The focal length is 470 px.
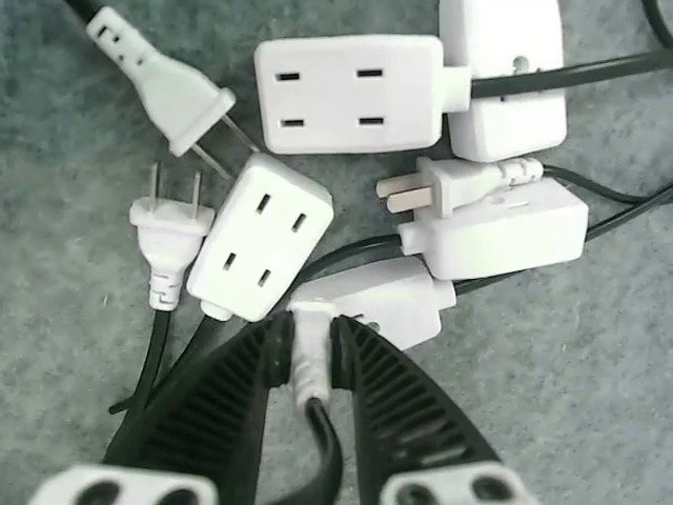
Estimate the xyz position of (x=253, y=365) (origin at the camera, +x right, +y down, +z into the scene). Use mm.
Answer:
(-21, 25, 107)

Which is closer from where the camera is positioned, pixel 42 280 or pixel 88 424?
pixel 42 280

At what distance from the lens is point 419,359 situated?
0.19 metres

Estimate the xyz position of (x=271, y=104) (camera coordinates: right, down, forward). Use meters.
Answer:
(-0.021, -0.042, 0.135)

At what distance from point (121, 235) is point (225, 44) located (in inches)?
2.72

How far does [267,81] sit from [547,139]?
0.09 meters

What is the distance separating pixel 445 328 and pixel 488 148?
0.251 feet

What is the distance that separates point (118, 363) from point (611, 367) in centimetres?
20.4

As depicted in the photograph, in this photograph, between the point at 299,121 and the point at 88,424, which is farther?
the point at 88,424

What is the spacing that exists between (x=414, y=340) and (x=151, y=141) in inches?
4.33

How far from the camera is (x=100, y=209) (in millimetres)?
151

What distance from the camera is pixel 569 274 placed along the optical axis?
0.19m

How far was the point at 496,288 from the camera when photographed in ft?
0.61

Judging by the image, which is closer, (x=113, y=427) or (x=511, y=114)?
(x=511, y=114)

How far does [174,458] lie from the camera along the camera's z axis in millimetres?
79

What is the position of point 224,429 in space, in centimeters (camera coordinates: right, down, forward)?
(-2.3, 3.3, 8.9)

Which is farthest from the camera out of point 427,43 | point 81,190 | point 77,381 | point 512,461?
point 512,461

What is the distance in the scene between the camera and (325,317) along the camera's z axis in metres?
0.14

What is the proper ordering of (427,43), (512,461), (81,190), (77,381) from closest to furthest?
(427,43) → (81,190) → (77,381) → (512,461)

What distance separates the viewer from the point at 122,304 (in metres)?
0.17

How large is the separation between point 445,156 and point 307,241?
57mm

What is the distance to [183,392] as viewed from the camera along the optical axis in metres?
0.09

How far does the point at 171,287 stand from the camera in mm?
162
